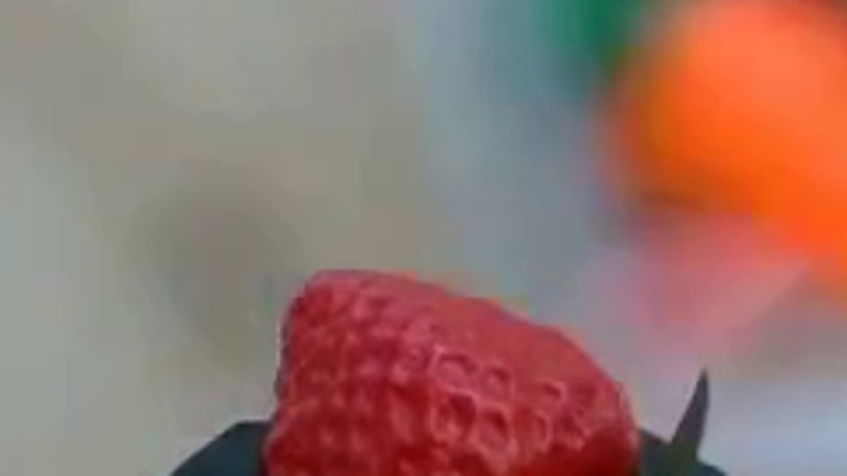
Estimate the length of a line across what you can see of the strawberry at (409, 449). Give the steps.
Physical size ≈ 3.1 cm
Endpoints: (267, 449), (635, 449)
Size in the image = 635 - 267 = 368 px
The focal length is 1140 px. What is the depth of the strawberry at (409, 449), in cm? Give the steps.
Depth = focal length × physical size / size in the image = 1140 × 3.1 / 368 = 9.6 cm
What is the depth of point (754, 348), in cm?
21.9
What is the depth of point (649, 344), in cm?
22.1
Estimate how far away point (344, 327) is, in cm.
10.1
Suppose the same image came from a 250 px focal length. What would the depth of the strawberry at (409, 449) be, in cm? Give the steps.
Depth = focal length × physical size / size in the image = 250 × 3.1 / 368 = 2.1 cm
